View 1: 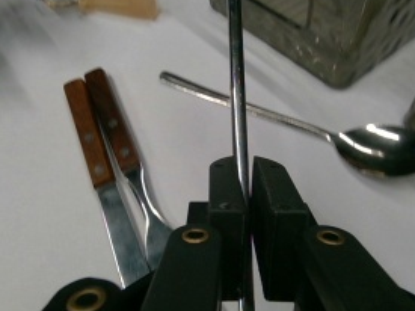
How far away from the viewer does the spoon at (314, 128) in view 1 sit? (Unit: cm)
20.4 cm
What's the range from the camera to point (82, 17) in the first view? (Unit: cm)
31.2 cm
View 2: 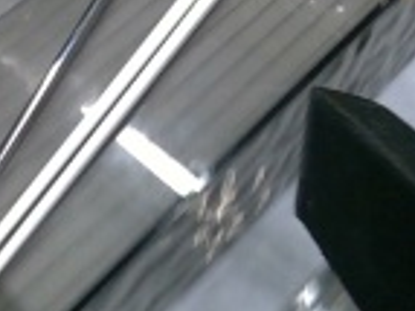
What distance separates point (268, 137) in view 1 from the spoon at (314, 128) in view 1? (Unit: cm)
2.9 cm
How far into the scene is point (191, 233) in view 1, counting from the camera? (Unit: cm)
7.1 cm
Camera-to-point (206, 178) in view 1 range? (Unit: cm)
19.7 cm
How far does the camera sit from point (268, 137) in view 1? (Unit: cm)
20.7 cm
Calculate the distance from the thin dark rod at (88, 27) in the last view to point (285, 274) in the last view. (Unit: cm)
13.5 cm
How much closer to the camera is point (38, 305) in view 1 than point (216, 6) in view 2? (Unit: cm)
11.7 cm
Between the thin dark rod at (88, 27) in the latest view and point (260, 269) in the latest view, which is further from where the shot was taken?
The thin dark rod at (88, 27) in the latest view
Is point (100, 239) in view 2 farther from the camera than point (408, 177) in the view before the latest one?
Yes
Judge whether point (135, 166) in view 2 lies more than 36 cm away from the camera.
No
